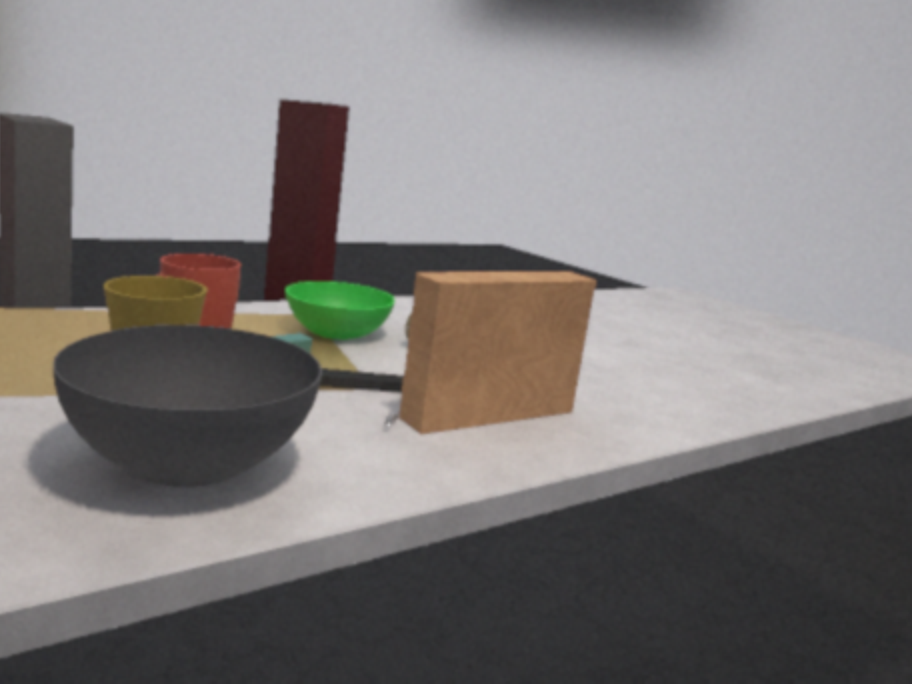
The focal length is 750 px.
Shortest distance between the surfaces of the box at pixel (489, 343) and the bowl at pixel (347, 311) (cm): 19.2
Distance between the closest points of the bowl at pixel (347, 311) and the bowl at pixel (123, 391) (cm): 23.2
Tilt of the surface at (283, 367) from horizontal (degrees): 75
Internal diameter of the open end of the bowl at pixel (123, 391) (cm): 18.0
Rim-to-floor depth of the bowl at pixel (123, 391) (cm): 7.1
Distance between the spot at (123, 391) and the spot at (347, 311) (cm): 31.6
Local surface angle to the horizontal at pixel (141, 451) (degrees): 63
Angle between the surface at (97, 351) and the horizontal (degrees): 82
